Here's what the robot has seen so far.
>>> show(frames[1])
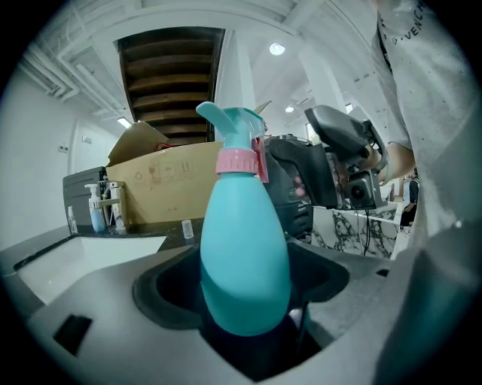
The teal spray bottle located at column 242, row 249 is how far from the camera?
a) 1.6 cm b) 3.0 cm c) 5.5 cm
c
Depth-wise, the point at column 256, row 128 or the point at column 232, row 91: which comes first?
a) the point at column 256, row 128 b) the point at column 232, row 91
a
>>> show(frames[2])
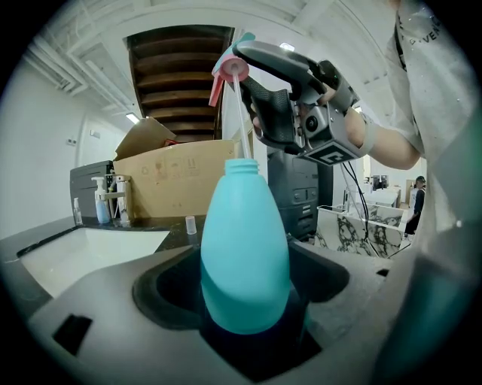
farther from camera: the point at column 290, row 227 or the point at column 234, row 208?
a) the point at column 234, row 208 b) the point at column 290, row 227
b
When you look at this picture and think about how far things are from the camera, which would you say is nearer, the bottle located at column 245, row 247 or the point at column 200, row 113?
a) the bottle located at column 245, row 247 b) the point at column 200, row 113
a
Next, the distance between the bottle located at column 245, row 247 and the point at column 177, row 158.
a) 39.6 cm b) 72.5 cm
a
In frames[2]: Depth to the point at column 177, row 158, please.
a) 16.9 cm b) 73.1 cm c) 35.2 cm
c
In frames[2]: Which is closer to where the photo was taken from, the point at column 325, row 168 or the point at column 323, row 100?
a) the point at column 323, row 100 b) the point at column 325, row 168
a
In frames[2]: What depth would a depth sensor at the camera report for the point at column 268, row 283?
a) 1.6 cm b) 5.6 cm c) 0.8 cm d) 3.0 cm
b
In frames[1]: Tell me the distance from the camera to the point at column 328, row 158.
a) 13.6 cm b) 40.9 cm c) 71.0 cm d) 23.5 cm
a
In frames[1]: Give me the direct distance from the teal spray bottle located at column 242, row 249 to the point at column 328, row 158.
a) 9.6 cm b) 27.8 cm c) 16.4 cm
c
